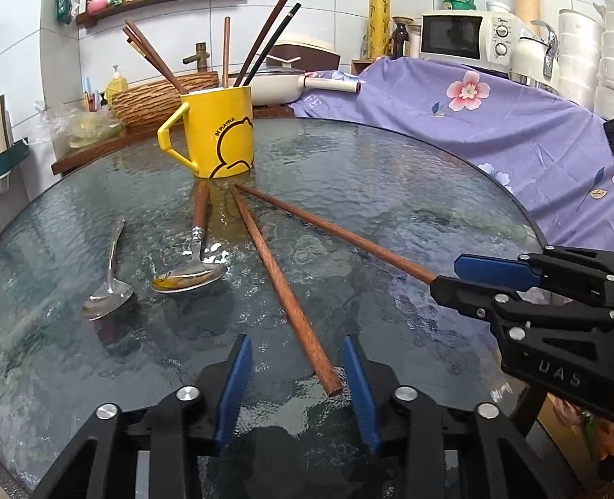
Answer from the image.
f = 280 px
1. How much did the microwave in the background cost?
I can't tell the microwave's price from a photo.
2. How far would I have to move to get from the yellow mug at column 219, row 135 to the surface at column 295, row 39 in a straight line? Measure in centimetres. Format: JSON
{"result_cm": 94.4}
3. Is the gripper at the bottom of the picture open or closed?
It is open.
4. What's the distance from my viewpoint to the wooden-handled spoon at column 194, row 257? Measure in centimetres. Format: JSON
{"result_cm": 18.7}
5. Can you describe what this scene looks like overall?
A round, textured glass table stands in a kitchen-like room with tiled walls, with utensils and a mug on top of it. Black robot grippers with blue pads reach in from the bottom and the right. Behind the table are a microwave, a purple floral cloth and various kitchen items.
6. Estimate the camera's range to the metal spoon at column 109, row 280. Measure in centimetres. Format: JSON
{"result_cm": 16.4}
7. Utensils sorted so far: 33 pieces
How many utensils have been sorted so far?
So far, 33 pieces have been sorted.
8. How distant is the wooden-handled spoon at column 194, row 257 from the surface at column 259, row 365? Measure in centimetres. Format: JSON
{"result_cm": 9.8}
